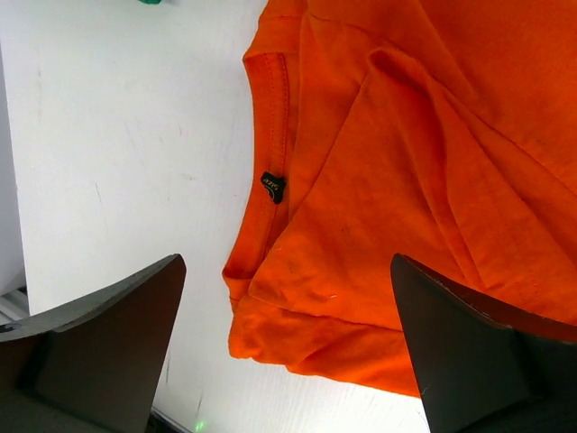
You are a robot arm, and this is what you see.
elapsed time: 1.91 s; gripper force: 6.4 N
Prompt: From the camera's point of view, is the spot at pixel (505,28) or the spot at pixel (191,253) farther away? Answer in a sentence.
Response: I think the spot at pixel (191,253).

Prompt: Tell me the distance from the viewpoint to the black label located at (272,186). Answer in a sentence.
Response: The camera is 8.6 inches from the black label located at (272,186).

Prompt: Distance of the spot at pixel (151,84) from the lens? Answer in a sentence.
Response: The depth is 9.5 inches.

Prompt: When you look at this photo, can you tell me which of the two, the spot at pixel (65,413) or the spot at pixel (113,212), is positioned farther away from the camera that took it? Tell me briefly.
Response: The spot at pixel (113,212), I'd say.

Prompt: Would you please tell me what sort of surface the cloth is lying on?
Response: A white, lightly scuffed flat surface

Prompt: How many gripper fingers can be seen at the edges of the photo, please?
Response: Two

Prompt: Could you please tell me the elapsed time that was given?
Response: 1.91 s

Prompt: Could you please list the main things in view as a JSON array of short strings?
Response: ["orange fabric garment", "small black label", "two dark gripper fingers", "white surface"]

